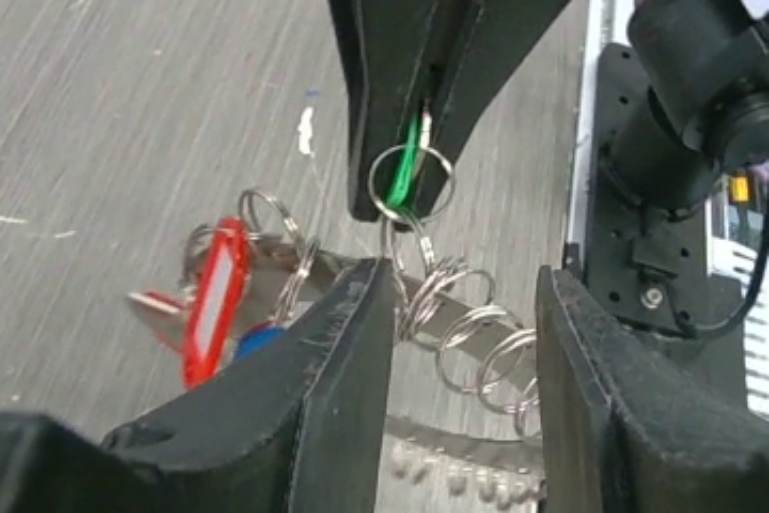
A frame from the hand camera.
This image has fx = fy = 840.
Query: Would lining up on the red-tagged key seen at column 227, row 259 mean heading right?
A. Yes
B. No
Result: B. No
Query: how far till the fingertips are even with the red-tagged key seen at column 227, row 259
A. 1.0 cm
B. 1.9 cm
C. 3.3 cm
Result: C. 3.3 cm
